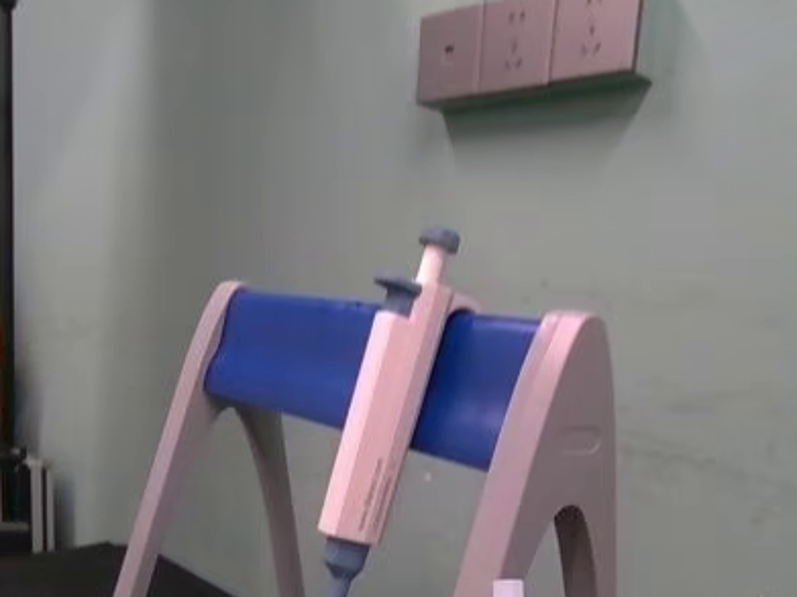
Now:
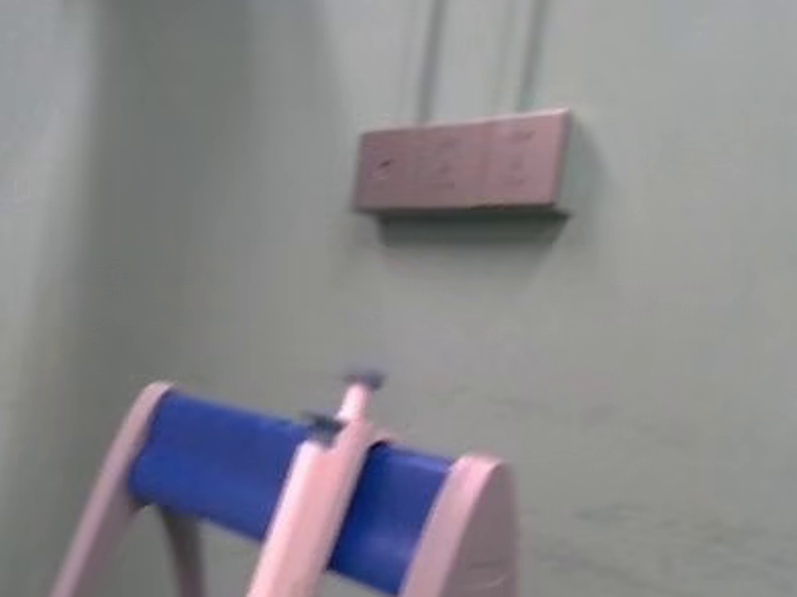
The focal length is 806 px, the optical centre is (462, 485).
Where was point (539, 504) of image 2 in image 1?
[629, 398]
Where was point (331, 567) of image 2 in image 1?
[414, 445]
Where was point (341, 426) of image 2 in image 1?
[417, 291]
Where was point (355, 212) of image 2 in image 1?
[419, 106]
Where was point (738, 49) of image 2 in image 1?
out of view
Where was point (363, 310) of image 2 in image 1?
[435, 211]
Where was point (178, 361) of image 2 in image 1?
[252, 284]
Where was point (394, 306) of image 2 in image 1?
[466, 203]
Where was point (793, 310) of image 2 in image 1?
out of view
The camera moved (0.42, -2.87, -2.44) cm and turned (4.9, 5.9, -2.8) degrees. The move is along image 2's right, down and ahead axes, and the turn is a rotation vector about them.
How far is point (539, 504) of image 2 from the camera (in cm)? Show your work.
In image 1: (629, 398)
Lens distortion: small
Corrected for the turn = (629, 398) rotated by (-4.9, -5.9, 2.8) degrees = (546, 474)
Disparity in y = 474 − 504 = -30 px
Pixels from centre = 474 − 485 = -11 px
Depth = (focal length × move down − pixels from centre × move ahead) / disparity = (806 × (-2.87) − (-11) × (-2.44)) / (-30) = (-2313.22 − 26.84) / (-30) = -2340.06 / (-30) = 78.0 cm
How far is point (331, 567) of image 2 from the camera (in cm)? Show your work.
In image 1: (414, 445)
Lens distortion: small
Corrected for the turn = (414, 445) rotated by (-4.9, -5.9, 2.8) degrees = (330, 510)
Disparity in y = 510 − 567 = -57 px
Pixels from centre = 510 − 485 = 25 px
Depth = (focal length × move down − pixels from centre × move ahead) / disparity = (806 × (-2.87) − 25 × (-2.44)) / (-57) = (-2313.22 − (-61)) / (-57) = -2252.22 / (-57) = 39.5 cm
